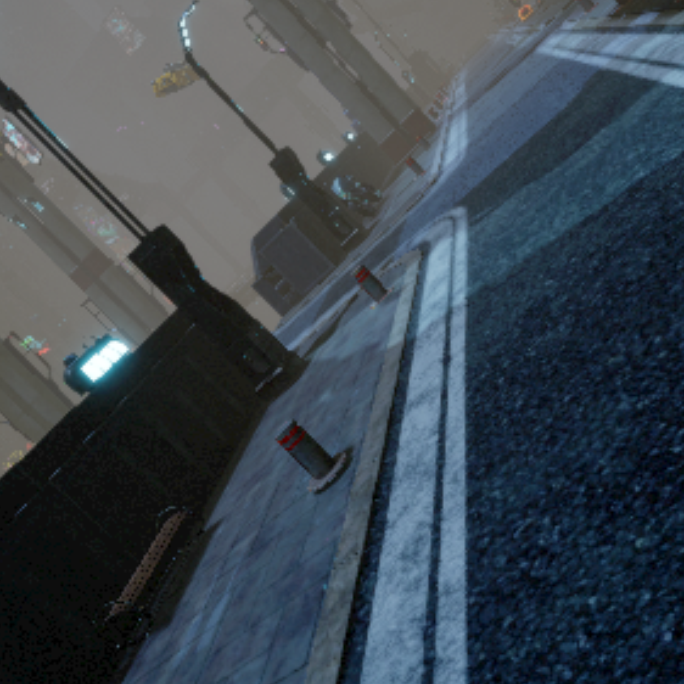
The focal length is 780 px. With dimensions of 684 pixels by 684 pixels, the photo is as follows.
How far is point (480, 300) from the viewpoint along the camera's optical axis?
298 inches

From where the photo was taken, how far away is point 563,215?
7757mm

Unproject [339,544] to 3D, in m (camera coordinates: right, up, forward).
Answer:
(-0.03, -1.41, 5.34)

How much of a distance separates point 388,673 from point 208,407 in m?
7.66

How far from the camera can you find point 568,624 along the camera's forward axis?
120 inches

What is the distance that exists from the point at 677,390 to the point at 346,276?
43.5ft

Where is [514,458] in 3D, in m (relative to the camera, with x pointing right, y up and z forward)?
(0.97, -0.68, 4.48)

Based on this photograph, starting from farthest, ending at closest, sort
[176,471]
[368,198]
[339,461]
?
[368,198]
[176,471]
[339,461]

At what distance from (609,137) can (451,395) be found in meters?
4.32

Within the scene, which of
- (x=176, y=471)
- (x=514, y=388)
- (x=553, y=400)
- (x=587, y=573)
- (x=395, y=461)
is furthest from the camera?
(x=176, y=471)

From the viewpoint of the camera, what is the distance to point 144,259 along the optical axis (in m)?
11.3

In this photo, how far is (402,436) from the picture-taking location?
20.6 ft

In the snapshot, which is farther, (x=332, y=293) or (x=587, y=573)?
(x=332, y=293)

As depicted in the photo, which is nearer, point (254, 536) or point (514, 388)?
point (514, 388)

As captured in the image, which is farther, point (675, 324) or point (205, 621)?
point (205, 621)

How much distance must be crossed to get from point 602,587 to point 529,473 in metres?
1.17

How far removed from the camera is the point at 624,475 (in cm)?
357

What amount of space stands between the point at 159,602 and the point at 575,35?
17666mm

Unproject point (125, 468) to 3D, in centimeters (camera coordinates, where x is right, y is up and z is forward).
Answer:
(-253, -149, 882)

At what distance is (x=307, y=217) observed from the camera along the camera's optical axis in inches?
810

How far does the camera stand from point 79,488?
806 cm

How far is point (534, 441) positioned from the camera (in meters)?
4.47

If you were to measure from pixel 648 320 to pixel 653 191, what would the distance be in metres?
2.13
